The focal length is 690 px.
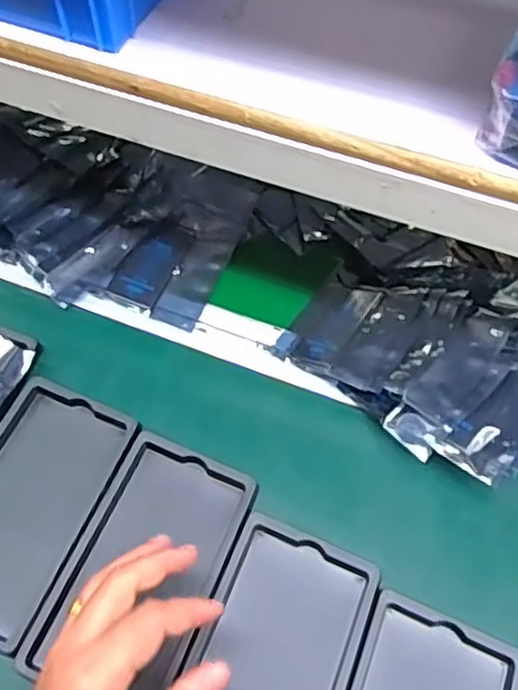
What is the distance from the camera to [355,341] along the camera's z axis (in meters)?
0.54

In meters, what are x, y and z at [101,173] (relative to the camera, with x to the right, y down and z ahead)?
(-0.142, -0.155, 0.606)

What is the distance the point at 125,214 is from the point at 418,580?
0.37 meters

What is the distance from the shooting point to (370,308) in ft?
1.80

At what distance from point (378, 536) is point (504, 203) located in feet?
0.80

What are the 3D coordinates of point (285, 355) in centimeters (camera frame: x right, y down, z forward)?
(2.1, 0.5, 55.3)

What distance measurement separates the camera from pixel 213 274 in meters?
0.59

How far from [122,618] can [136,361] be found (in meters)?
0.22

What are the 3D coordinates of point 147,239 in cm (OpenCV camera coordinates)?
(-9.6, -9.3, 59.1)

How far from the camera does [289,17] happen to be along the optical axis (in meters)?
0.43

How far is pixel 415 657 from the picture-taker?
1.489 feet

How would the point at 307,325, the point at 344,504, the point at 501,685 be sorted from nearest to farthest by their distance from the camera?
the point at 501,685
the point at 344,504
the point at 307,325

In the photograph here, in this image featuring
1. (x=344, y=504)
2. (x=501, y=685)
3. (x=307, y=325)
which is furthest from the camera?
(x=307, y=325)

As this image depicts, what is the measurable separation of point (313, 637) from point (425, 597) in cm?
7.6

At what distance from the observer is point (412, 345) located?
52.0cm

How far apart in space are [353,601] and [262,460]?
0.360ft

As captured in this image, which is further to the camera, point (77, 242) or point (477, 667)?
point (77, 242)

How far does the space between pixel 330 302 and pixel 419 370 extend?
10.0 cm

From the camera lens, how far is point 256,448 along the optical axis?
52.4cm

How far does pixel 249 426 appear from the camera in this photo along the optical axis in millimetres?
531

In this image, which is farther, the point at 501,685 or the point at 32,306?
the point at 32,306

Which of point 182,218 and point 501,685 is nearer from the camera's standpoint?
point 501,685

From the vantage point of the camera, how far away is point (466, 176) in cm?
35.9
